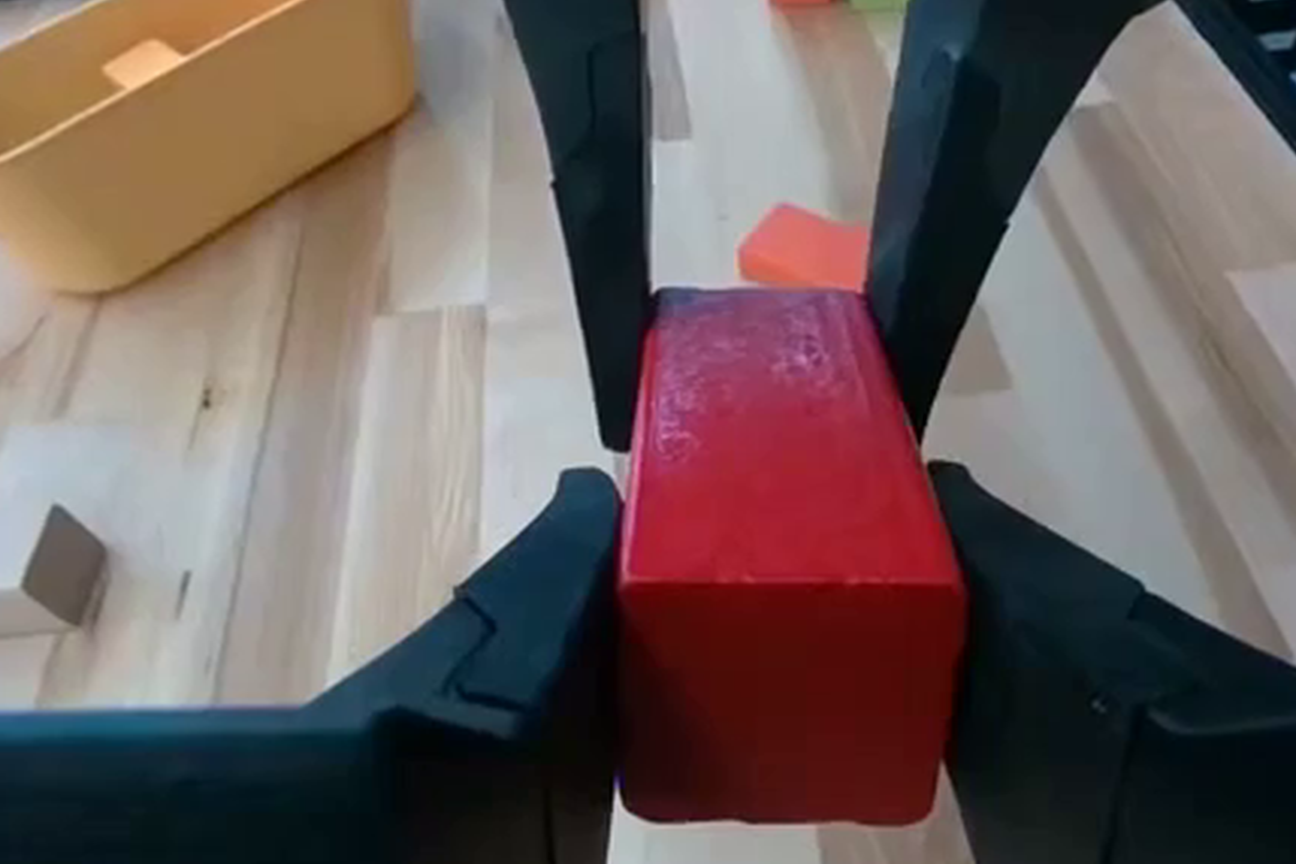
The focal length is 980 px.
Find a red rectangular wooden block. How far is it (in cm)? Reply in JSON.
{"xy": [793, 584], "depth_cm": 7.8}
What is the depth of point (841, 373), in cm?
10.8
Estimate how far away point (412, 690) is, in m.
0.060
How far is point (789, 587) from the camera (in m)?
0.078
